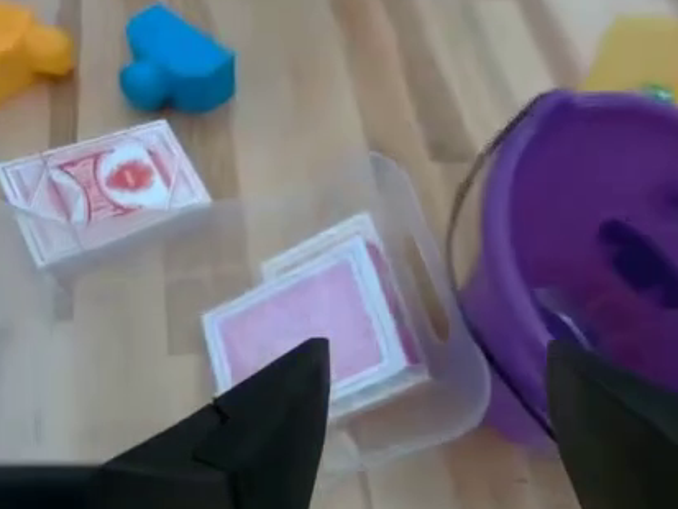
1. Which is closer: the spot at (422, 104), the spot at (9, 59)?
The spot at (9, 59) is closer.
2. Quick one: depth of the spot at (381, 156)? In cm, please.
I'd estimate 36.7 centimetres.
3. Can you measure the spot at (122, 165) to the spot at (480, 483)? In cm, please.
25.9 centimetres
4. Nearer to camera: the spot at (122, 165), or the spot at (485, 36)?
The closer one is the spot at (122, 165).
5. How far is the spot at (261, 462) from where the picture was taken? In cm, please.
Approximately 6.7 centimetres.
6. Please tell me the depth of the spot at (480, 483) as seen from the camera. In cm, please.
Looks like 27.0 centimetres.
